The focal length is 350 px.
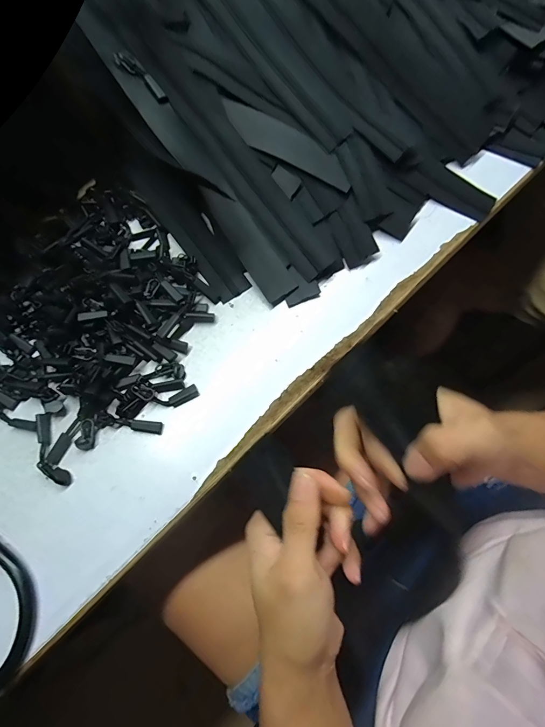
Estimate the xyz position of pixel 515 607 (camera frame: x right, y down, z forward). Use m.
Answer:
(0.137, 0.137, 0.196)

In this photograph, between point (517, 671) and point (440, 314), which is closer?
point (517, 671)

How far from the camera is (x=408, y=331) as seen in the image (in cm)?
69.9

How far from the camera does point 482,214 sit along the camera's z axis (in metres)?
0.315

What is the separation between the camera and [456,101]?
0.324 metres

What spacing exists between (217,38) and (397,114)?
170 millimetres

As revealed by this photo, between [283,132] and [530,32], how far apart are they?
0.263m

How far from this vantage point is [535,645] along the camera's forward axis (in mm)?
180

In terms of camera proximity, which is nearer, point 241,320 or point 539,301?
point 241,320

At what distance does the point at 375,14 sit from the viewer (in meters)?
0.315

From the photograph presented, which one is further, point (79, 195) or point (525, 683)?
point (79, 195)

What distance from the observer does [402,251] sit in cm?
31.1

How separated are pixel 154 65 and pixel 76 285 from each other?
207 mm

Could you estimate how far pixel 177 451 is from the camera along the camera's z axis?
26.8 centimetres

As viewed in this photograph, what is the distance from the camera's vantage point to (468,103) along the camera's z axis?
0.325 m

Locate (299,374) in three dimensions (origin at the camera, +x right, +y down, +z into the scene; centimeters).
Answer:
(2.1, 0.8, 28.1)

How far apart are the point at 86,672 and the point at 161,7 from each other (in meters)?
1.725

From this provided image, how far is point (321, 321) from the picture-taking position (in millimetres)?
293

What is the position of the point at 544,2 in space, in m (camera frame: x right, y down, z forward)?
(0.260, -0.344, 0.332)

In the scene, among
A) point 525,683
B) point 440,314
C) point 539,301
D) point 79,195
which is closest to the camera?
point 525,683

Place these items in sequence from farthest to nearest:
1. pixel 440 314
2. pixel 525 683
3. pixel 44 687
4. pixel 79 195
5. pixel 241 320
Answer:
pixel 44 687 → pixel 440 314 → pixel 79 195 → pixel 241 320 → pixel 525 683

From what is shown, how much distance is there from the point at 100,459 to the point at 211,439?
0.291 ft

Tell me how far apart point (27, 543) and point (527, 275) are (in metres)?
0.709
